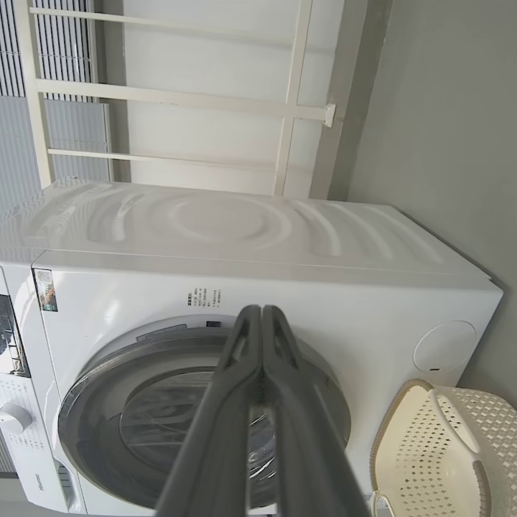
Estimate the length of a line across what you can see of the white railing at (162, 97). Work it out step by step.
Actual span ≈ 79.6 cm
Edges: (26, 97), (297, 97)
Apparent span = 297 − 26 = 271 px
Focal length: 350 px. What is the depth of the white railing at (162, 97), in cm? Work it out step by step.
Distance = focal length × actual span / apparent span = 350 × 79.6 / 271 = 102.8 cm
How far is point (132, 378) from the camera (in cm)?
49.5
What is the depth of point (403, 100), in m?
0.88
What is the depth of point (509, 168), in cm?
53.4
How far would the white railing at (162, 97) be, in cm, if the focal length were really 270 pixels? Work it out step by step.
Distance = focal length × actual span / apparent span = 270 × 79.6 / 271 = 79.3 cm
